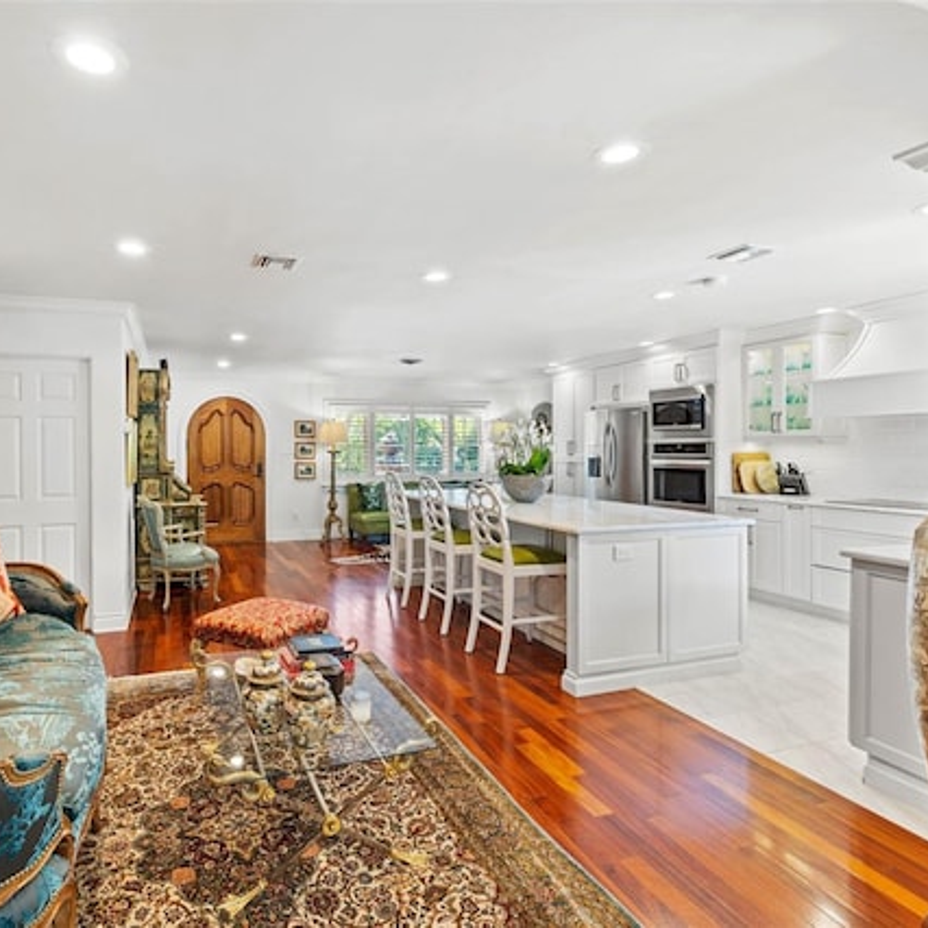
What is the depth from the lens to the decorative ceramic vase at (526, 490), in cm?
455.5
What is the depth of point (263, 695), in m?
2.166
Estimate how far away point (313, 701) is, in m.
2.104
